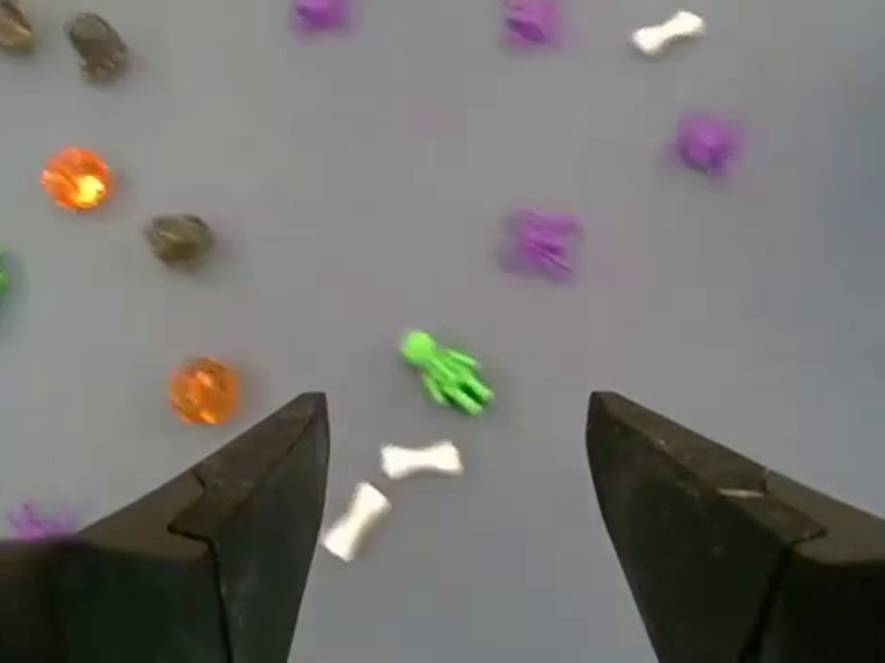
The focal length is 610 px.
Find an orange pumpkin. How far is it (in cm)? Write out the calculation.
Pixel: (199, 390)
Opposite edges: (169, 391), (240, 391)
Span in the image = 240 − 169 = 71 px
True span ≈ 2.5 cm
Depth = focal length × true span ÷ span in the image = 610 × 2.5 ÷ 71 = 21.5 cm
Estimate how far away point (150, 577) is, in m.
0.047
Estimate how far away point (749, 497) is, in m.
0.067
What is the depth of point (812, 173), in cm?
22.4
